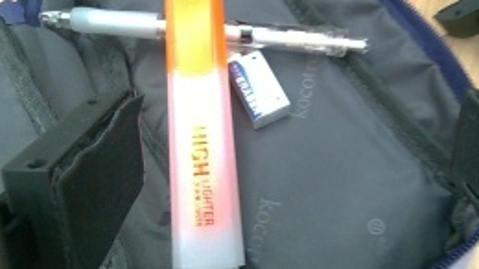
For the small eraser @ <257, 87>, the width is 19 mm.
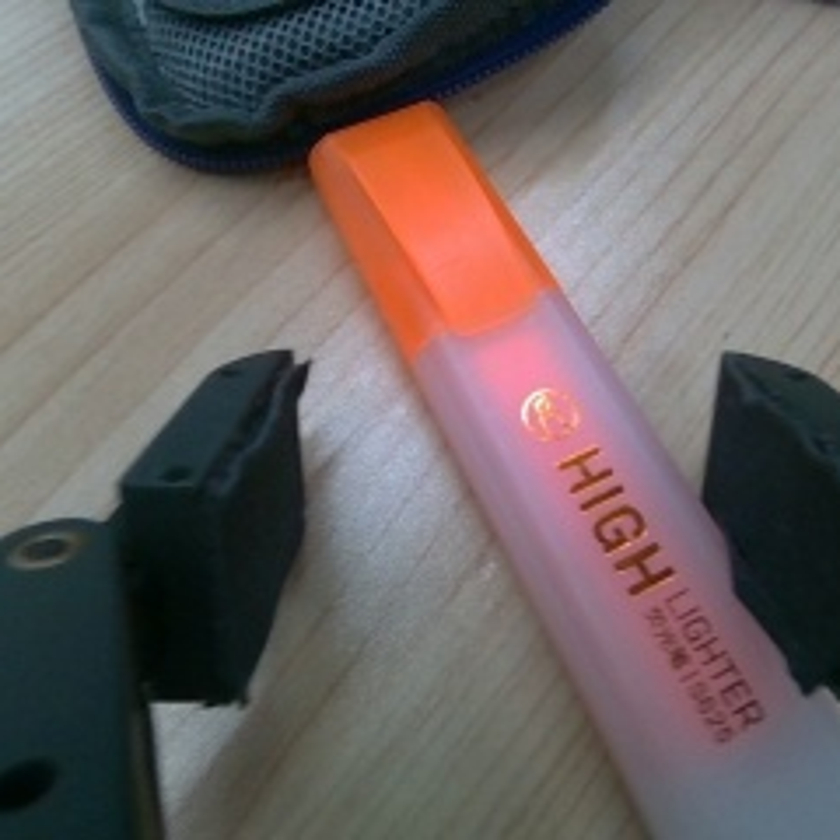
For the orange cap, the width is 23 mm.
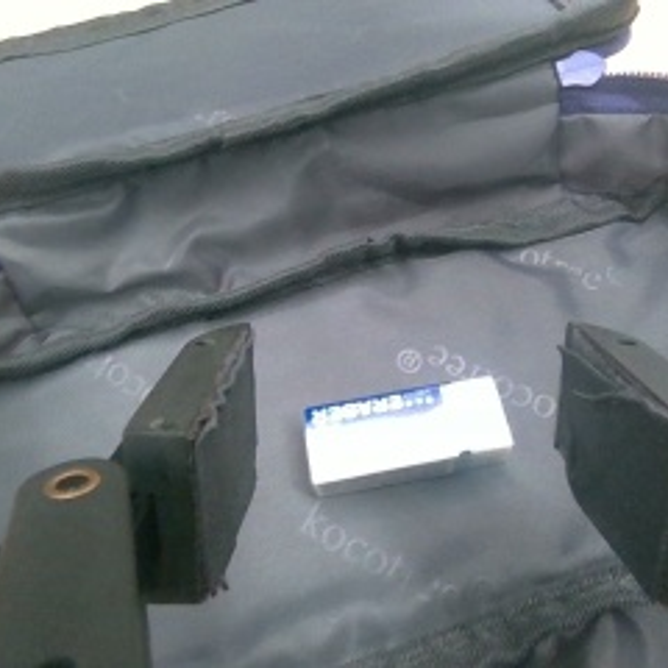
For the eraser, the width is 19 mm.
